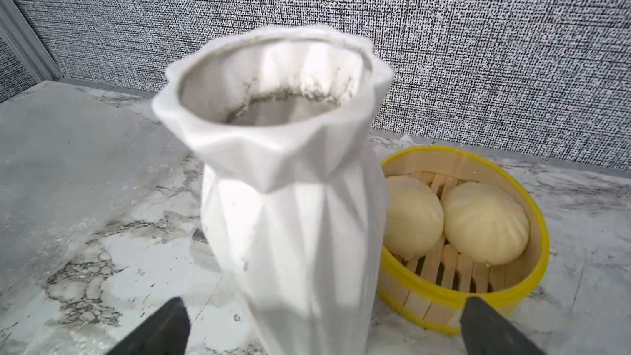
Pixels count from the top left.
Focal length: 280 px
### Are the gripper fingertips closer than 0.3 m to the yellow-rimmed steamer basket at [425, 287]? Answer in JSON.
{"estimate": true}

